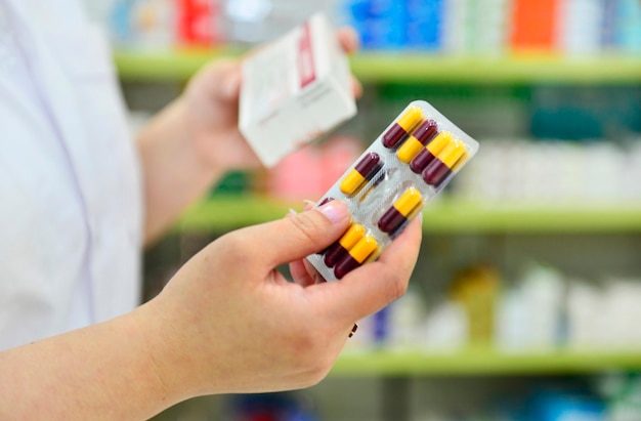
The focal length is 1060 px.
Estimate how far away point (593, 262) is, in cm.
143.2
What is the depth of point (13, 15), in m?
0.59
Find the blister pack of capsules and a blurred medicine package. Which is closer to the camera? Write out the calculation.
Blister pack of capsules: at (393, 184), depth ≈ 46.5 cm
Blurred medicine package: at (294, 89), depth ≈ 62.2 cm
Comparison: 46.5 < 62.2
Answer: blister pack of capsules
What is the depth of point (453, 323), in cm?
124.2
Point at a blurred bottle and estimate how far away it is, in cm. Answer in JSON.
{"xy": [478, 300], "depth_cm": 124.4}
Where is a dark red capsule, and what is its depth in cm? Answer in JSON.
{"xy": [344, 245], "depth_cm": 45.2}
